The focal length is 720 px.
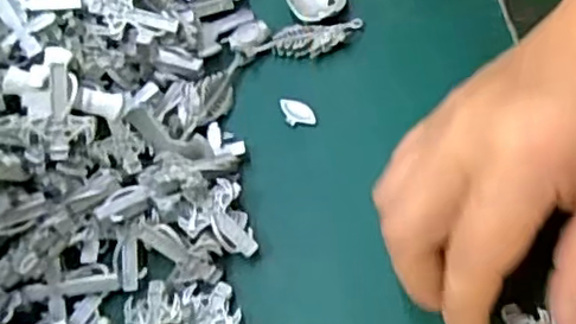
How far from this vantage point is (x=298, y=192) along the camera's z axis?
0.998 feet

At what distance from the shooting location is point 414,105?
0.32 metres

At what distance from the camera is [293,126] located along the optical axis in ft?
1.03

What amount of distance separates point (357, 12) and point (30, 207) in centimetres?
16.3

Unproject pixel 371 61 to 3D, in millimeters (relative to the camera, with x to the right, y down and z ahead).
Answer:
(38, -47, 327)

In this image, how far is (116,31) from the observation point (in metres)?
0.31

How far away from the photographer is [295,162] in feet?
1.02

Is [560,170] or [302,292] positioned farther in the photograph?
[302,292]

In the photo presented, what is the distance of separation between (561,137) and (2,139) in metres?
0.20

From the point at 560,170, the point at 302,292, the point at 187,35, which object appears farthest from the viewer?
the point at 187,35

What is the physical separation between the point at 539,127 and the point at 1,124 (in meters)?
0.20

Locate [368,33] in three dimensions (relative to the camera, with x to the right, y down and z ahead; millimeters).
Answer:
(37, -60, 332)

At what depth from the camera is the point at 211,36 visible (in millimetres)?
333

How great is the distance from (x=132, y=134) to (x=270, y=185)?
0.06 meters

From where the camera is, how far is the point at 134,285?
29.1 centimetres

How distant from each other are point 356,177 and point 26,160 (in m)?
0.13

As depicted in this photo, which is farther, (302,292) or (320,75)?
(320,75)

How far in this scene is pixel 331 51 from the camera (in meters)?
0.33

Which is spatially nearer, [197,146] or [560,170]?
[560,170]

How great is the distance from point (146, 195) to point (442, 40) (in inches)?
5.87

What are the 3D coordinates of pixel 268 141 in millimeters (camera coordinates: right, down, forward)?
(-8, -9, 313)

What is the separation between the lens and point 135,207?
0.29 metres

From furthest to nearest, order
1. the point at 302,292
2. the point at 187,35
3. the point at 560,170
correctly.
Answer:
the point at 187,35 > the point at 302,292 > the point at 560,170
